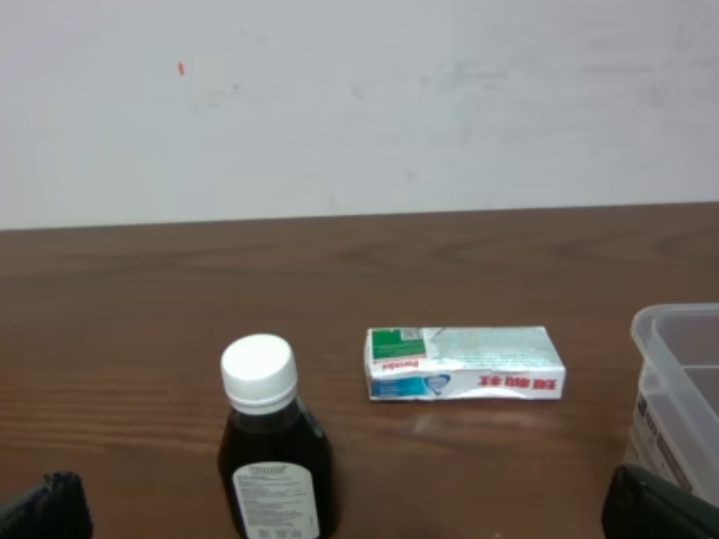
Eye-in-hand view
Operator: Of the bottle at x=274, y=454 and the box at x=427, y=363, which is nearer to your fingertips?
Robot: bottle
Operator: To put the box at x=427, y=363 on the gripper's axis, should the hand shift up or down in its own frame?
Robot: down
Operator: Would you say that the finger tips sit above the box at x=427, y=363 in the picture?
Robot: no
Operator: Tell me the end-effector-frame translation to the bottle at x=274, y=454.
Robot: left 2.4 cm; down 8.7 cm; forward 10.9 cm
